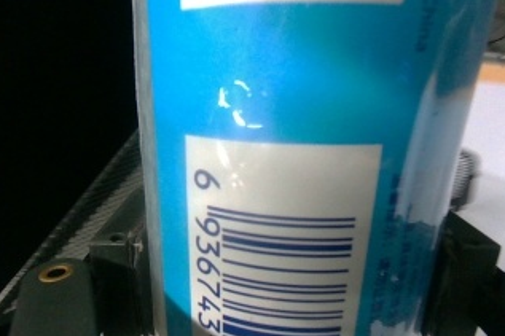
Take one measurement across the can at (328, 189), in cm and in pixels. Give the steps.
Physical size ~ 5.5 cm
Opposite edges: (147, 189), (450, 189)
Size in the image = 450 - 147 = 303 px
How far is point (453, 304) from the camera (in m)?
0.076
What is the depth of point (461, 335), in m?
0.079
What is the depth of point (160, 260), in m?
0.068
